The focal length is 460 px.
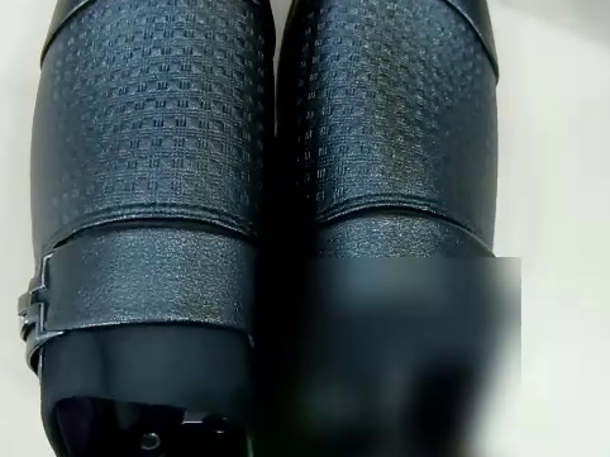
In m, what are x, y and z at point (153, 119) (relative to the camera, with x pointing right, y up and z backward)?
(-0.038, 0.028, -0.111)

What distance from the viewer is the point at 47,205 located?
11.1 centimetres

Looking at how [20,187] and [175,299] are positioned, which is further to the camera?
[20,187]

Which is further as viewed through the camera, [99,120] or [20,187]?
[20,187]

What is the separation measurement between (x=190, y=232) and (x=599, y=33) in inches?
9.38

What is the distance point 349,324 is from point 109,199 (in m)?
0.065

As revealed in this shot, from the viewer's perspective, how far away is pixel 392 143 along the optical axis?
126mm

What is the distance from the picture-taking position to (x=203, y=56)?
0.390 ft

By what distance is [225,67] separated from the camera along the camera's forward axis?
12.1cm

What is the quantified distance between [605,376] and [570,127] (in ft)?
0.596

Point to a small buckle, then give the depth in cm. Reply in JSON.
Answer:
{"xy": [36, 306], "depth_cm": 9.9}

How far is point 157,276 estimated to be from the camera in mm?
99

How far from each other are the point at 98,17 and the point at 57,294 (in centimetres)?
8.1

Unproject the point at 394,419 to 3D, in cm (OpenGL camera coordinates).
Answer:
(1.9, -3.9, -8.8)

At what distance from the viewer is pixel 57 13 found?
4.97 inches

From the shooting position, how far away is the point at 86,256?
100 millimetres

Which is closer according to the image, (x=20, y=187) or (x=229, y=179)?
(x=229, y=179)

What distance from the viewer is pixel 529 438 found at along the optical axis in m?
0.264
